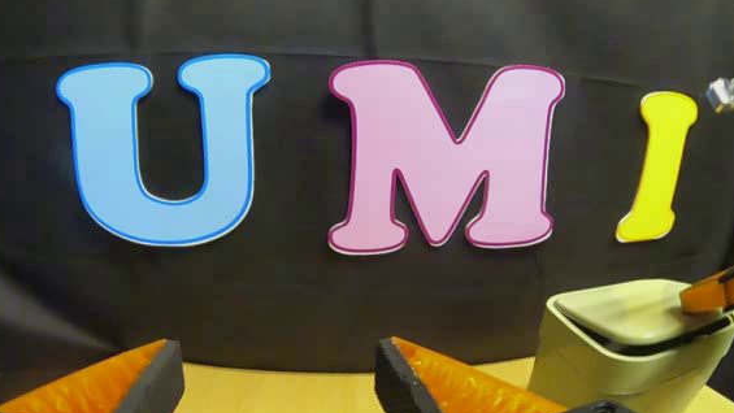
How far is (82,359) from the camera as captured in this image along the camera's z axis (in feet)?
2.023

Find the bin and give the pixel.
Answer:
[633,344]

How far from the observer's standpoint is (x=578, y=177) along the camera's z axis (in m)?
0.630

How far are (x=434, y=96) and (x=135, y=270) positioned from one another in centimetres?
55.1

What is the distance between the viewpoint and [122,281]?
0.589 meters

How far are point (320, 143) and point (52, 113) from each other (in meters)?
0.428

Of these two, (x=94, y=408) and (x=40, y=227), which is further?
(x=40, y=227)

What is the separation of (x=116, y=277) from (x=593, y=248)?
2.668 feet

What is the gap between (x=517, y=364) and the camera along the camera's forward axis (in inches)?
28.37

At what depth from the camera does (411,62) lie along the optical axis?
1.813 ft

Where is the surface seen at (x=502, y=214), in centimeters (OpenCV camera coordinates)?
(21.1, 1.9, 62.6)

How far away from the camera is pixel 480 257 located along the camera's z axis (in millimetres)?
648

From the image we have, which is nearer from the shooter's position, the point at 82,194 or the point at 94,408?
the point at 94,408

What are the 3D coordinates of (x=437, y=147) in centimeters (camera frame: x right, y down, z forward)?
(10.3, -9.3, 58.8)

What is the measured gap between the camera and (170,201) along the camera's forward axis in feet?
1.819

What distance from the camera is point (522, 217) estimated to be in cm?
63.1

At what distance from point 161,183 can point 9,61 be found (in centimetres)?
37.9

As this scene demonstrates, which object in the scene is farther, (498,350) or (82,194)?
(498,350)
